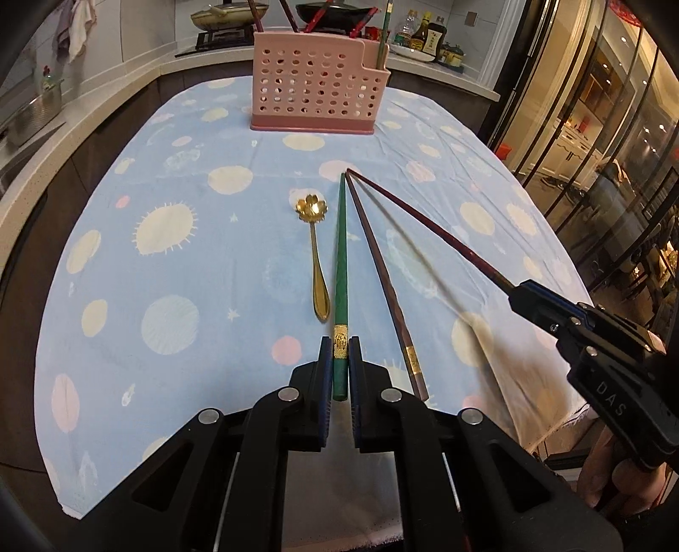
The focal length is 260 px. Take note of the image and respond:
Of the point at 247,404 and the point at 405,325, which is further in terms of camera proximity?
the point at 405,325

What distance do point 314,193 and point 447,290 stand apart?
0.512 feet

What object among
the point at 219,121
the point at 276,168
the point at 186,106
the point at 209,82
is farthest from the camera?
the point at 209,82

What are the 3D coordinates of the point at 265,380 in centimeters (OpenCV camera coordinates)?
(-4.6, 6.5, 14.9)

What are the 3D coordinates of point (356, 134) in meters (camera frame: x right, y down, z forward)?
(0.024, -0.207, 0.342)

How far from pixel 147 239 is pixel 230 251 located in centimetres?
8.8

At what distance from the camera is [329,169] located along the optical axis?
0.279m

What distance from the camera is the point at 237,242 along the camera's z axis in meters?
0.203

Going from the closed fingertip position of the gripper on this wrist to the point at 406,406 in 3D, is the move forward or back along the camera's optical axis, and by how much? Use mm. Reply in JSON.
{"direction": "back", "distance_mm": 62}

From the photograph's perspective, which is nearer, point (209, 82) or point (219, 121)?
point (219, 121)

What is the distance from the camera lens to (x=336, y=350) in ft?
0.401

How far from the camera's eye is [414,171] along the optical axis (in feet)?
1.017

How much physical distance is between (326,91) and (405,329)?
307 millimetres

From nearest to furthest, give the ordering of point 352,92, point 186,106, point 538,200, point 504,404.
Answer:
point 504,404 < point 352,92 < point 186,106 < point 538,200

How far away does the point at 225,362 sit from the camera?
15.0 cm

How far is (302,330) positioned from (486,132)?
1.293 metres

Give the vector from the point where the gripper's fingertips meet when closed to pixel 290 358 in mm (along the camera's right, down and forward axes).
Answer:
(-31, 18, 30)

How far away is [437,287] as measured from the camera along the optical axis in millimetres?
212

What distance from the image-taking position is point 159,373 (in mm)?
134

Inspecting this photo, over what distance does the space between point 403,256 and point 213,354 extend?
17.0 cm

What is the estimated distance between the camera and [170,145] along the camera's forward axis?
273 millimetres

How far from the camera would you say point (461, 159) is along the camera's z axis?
371 millimetres

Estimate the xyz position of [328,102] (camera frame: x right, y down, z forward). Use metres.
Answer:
(-0.016, -0.235, 0.299)

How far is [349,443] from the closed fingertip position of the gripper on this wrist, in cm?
6.7

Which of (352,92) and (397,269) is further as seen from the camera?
(352,92)

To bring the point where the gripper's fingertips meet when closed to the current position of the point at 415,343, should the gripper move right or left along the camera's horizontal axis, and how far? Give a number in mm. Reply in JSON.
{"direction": "right", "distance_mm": 55}

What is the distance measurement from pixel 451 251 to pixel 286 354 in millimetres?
180
